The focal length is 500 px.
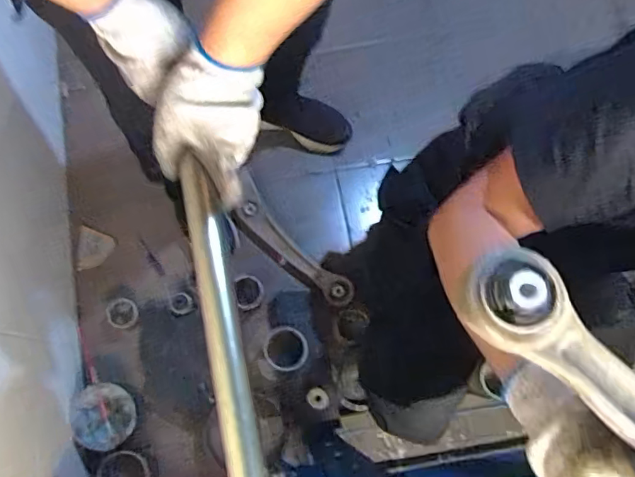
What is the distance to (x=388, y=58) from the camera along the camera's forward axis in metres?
1.257

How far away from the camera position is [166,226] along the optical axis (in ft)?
3.659

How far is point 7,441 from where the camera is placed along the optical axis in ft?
2.179

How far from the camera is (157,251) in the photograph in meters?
1.089

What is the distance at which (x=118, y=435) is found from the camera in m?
0.904

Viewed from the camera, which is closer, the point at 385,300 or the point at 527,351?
the point at 527,351

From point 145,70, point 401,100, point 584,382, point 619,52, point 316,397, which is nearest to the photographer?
point 584,382

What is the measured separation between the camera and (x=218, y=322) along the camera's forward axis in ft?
1.376

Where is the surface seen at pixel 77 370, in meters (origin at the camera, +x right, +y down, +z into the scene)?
(-0.473, 0.260, 0.921)

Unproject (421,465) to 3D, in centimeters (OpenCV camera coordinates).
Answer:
(20.7, 45.9, 100.1)

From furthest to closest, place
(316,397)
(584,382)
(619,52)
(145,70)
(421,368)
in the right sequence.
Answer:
(316,397) > (421,368) > (619,52) > (145,70) > (584,382)

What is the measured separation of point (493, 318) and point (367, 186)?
0.850 metres

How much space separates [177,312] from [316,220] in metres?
0.369

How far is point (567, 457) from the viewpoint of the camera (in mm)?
367

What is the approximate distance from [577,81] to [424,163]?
0.326m

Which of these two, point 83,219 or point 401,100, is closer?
point 83,219

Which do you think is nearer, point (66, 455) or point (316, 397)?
point (66, 455)

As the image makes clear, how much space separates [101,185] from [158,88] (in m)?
0.694

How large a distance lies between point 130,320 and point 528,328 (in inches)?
33.52

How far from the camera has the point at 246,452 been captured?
1.251ft

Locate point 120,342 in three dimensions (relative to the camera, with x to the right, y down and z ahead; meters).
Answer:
(-0.407, 0.213, 0.976)

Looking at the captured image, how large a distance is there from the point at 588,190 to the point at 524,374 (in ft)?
0.626

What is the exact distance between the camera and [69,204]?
997mm
